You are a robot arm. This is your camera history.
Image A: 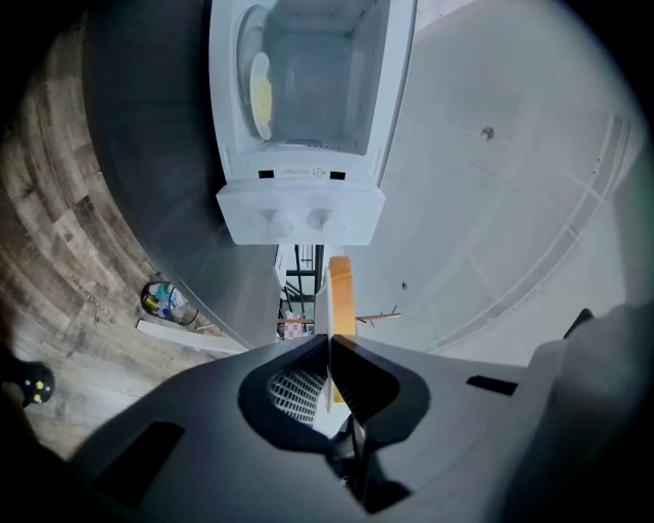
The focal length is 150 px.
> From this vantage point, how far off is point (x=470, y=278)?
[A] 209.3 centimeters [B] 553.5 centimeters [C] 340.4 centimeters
[A] 209.3 centimeters
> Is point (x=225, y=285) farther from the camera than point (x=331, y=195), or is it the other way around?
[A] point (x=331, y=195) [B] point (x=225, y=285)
[B] point (x=225, y=285)
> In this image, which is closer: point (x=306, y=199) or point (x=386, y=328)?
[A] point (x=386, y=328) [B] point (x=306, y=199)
[B] point (x=306, y=199)
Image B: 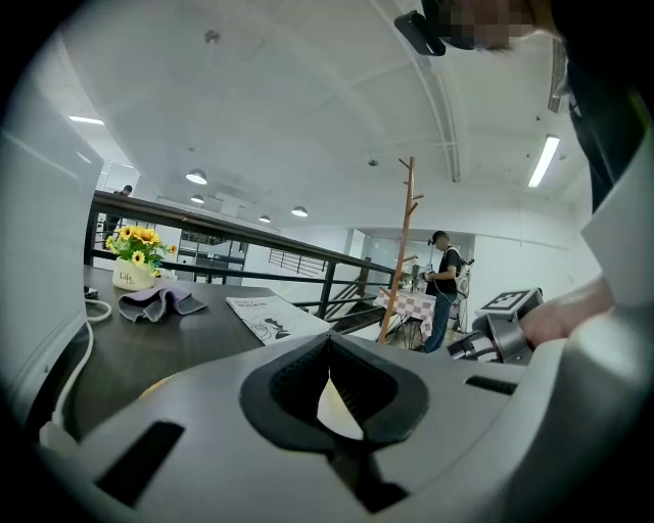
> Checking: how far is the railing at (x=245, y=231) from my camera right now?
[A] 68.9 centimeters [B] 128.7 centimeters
[A] 68.9 centimeters
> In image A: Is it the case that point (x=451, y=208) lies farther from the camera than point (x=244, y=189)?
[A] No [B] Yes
[B] Yes
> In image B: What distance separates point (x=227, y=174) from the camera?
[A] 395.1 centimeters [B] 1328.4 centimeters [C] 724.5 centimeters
[A] 395.1 centimeters
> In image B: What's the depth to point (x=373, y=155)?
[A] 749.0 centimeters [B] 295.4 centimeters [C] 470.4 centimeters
[B] 295.4 centimeters
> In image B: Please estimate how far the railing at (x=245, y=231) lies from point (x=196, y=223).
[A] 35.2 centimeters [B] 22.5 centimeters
[B] 22.5 centimeters
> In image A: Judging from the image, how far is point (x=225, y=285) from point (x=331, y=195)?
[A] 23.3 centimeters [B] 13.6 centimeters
[A] 23.3 centimeters
